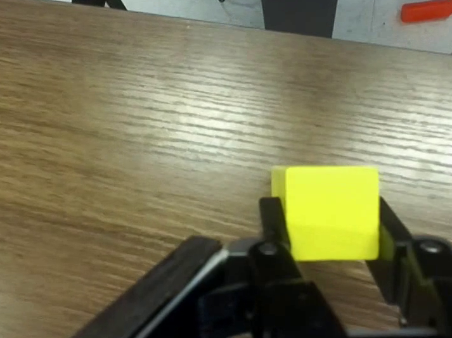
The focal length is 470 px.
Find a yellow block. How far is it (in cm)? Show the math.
Pixel: (328, 194)
Opposite edges: (284, 213), (378, 213)
Apparent size = 378 - 284 = 94 px
Physical size ≈ 3.0 cm
Depth = focal length · physical size / apparent size = 470 · 3.0 / 94 = 15.0 cm
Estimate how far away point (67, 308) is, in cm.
23.1
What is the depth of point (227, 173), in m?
0.234
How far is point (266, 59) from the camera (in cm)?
24.1
